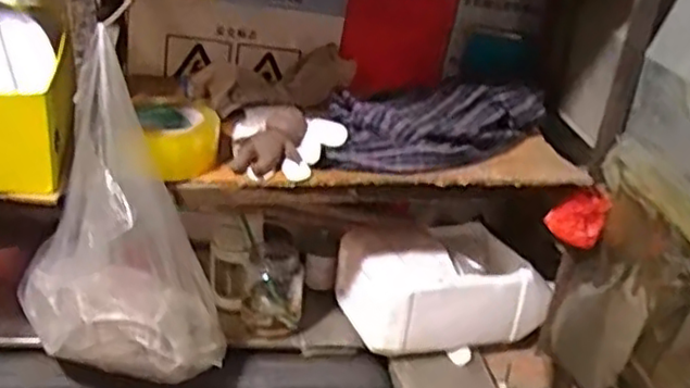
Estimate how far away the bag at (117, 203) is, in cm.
83.1
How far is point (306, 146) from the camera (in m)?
0.890
